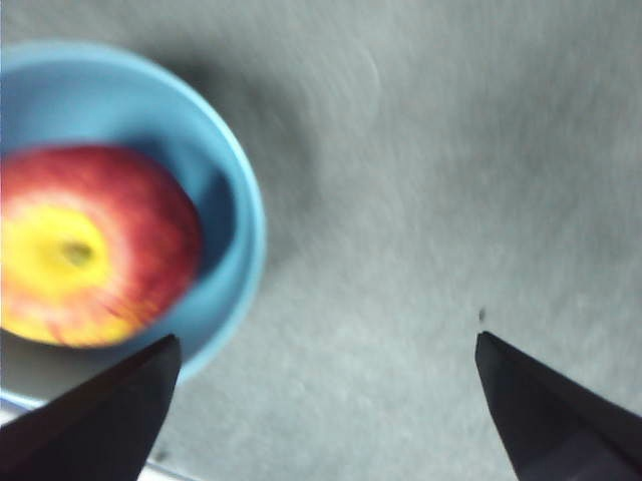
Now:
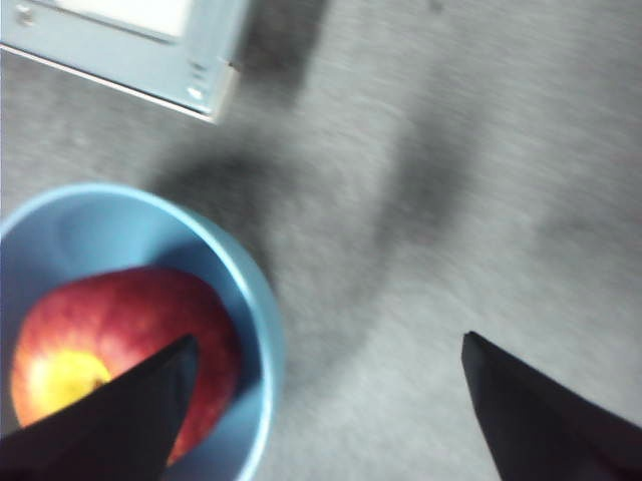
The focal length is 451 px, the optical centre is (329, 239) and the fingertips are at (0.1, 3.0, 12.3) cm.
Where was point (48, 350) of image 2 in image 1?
[27, 204]
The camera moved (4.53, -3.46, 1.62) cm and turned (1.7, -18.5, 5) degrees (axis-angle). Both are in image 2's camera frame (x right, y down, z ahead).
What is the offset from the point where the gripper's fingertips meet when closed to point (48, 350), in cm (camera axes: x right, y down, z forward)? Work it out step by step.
In image 1: (27, 204)
Lens distortion: small
Corrected for the turn = (27, 204) rotated by (-1.7, 18.5, -5) degrees = (205, 238)
Parallax in x = 205 − 48 = 157 px
Pixels from centre = 205 − 329 = -124 px
Depth = (focal length × move right − pixels from centre × move ahead) ÷ parallax = (451 × 4.53 − (-124) × 1.62) ÷ 157 = (2043.03 − (-200.88)) ÷ 157 = 2243.91 ÷ 157 = 14.3 cm
Right of the camera = (x − centre x) × depth ÷ focal length = (48 − 329) × 14.3 ÷ 451 = -8.9 cm
Down from the camera = (y − centre y) × depth ÷ focal length = (350 − 239) × 14.3 ÷ 451 = 3.5 cm
Offset = (right, down, depth) − fingertips = (-8.9, 3.5, 14.3) − (0.1, 3.0, 12.3) = (-9.0, 0.5, 2.0) cm
Between the fingers? no
